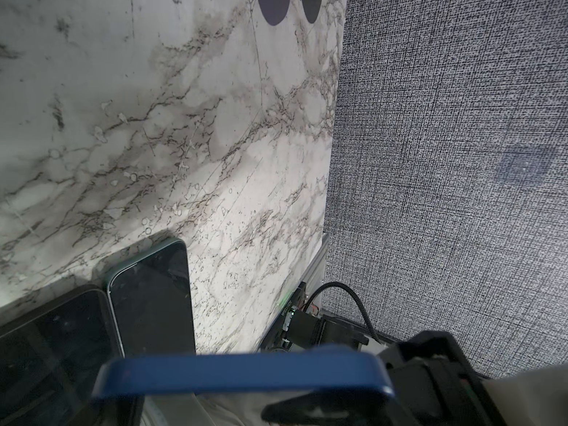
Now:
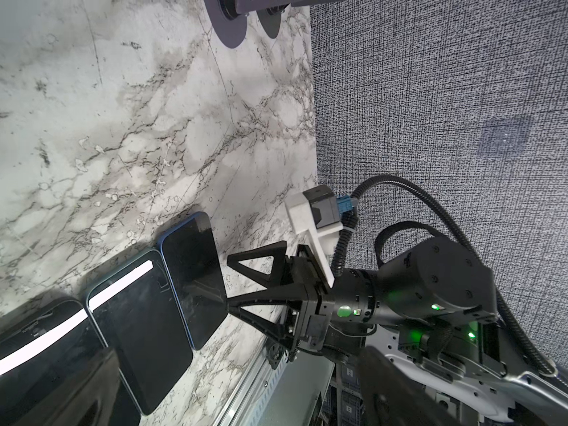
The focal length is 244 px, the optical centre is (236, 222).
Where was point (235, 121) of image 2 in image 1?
[264, 108]
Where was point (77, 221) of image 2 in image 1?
[89, 201]
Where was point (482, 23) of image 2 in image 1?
[523, 44]
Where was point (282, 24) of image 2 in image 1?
[321, 9]
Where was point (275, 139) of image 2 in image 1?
[298, 134]
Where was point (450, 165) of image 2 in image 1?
[464, 186]
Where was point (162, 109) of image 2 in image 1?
[194, 82]
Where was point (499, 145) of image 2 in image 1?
[518, 173]
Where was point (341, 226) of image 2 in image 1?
moved
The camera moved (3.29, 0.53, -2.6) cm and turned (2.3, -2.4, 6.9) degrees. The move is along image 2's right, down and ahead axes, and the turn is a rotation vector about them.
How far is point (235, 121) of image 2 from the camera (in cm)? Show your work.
Same point in image 1: (264, 108)
Lens distortion: small, but non-square pixels can throw off triangulation
Depth by eye ≈ 32.5 cm
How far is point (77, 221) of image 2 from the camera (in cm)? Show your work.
Same point in image 1: (89, 201)
Lens distortion: small
With the camera's turn undone = (89, 201) rotated by (-2.3, 2.4, -6.9) degrees = (102, 228)
Shift in x = 102 − 77 = 25 px
Pixels from centre = 102 − 236 = -134 px
Depth = (focal length × move right − pixels from centre × move ahead) ÷ shift = (244 × 3.29 − (-134) × (-2.6)) ÷ 25 = (802.76 − 348.4) ÷ 25 = 454.36 ÷ 25 = 18.2 cm
